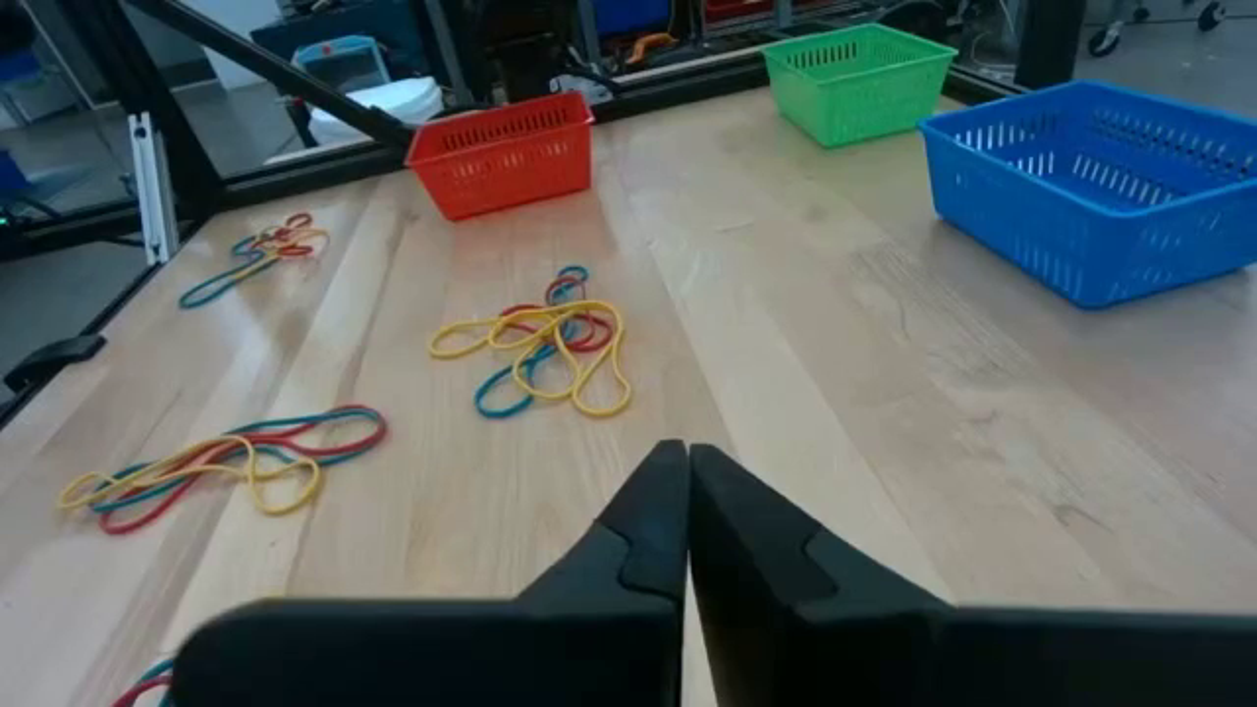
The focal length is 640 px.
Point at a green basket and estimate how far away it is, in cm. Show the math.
Pixel: (857, 77)
Opposite edges: (776, 100), (948, 66)
Size in pixels = √((948 − 776)² + (100 − 66)²) = 175 px
True size ≈ 14.2 cm
Depth = focal length × true size / size in pixels = 640 × 14.2 / 175 = 51.9 cm
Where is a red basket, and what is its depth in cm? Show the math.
Pixel: (499, 158)
Opposite edges: (418, 177), (590, 136)
Size in pixels = √((590 − 418)² + (177 − 136)²) = 177 px
True size ≈ 13.8 cm
Depth = focal length × true size / size in pixels = 640 × 13.8 / 177 = 49.9 cm
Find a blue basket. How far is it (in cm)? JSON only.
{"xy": [1093, 175], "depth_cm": 38.0}
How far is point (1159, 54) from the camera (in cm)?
296.8
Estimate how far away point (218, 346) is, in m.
0.427
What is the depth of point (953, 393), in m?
0.273
